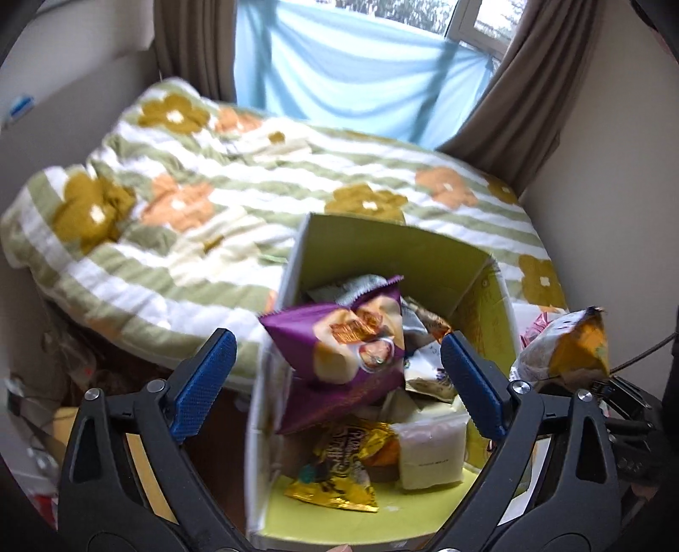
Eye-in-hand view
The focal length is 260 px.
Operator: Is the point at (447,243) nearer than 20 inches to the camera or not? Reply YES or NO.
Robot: YES
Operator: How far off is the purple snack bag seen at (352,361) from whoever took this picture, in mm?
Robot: Somewhere near 203 millimeters.
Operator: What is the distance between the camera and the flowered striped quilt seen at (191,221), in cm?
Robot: Around 70.5 centimeters.
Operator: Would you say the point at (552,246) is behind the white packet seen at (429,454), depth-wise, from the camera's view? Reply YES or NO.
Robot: YES
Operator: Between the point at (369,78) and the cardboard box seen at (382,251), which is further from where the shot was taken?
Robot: The point at (369,78), it's more distant.
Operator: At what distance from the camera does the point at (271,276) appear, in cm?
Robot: 65.4 centimeters from the camera.
